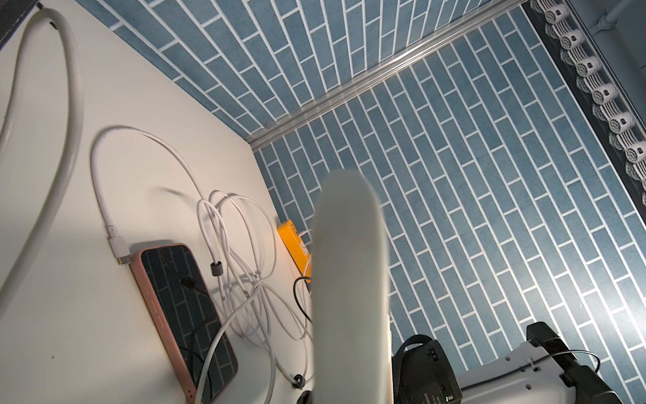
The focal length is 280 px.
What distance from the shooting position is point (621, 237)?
61.5 centimetres

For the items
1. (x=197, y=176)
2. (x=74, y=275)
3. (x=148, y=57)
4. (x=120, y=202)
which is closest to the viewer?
(x=74, y=275)

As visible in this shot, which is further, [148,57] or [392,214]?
[392,214]

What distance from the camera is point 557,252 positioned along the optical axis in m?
0.639

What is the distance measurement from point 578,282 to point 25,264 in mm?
939

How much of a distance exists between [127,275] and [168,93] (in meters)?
0.316

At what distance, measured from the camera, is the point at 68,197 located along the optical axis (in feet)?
0.755

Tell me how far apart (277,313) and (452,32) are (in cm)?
77.6

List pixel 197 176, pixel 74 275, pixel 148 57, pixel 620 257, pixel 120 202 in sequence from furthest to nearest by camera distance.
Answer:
pixel 620 257
pixel 148 57
pixel 197 176
pixel 120 202
pixel 74 275

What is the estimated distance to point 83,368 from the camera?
0.182 meters

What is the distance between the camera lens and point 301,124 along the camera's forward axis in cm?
79.8

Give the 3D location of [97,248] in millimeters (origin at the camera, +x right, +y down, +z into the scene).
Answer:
(-178, 36, 230)

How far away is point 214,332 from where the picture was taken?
29.2cm

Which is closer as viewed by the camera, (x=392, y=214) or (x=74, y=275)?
(x=74, y=275)

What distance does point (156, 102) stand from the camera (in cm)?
41.6

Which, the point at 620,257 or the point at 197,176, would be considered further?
the point at 620,257

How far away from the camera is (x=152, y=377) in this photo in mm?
219

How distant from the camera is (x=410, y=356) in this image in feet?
0.916

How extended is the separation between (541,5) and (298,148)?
730mm

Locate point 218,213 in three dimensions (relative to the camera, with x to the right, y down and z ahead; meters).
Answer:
(-0.152, 0.017, 0.416)

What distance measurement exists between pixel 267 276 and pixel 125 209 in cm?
26.6

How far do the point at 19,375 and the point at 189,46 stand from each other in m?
0.470

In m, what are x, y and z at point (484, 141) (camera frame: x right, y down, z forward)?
(0.427, -0.146, 0.706)
